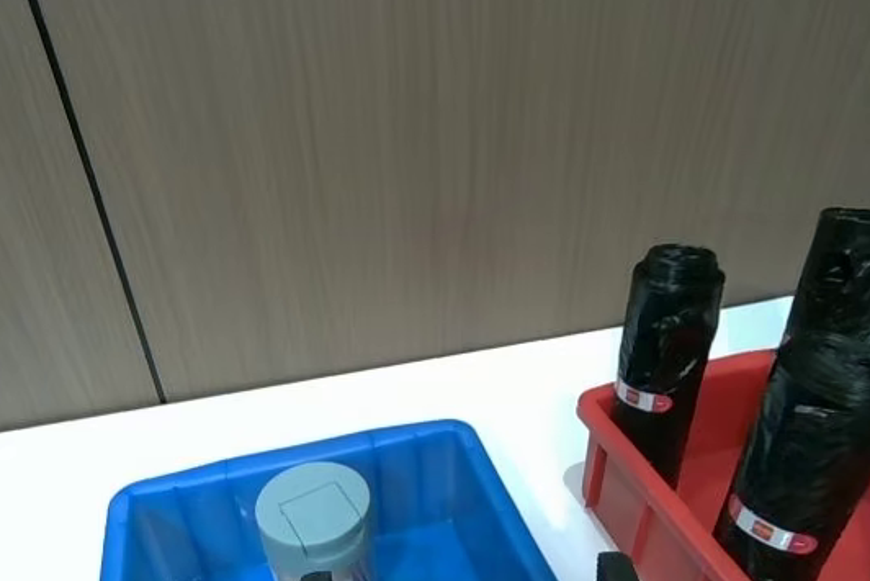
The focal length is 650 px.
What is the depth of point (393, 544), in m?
0.351
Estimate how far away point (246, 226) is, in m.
0.419
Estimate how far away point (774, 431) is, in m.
0.229
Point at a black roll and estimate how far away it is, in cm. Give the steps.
Location: (677, 282)
Endpoints: (620, 355), (704, 369)
Span in pixels = √((704 - 620)² + (369 - 355)²) = 85 px
Physical span ≈ 4.0 cm
Distance = focal length × physical span / span in pixels = 650 × 4.0 / 85 = 30.6 cm
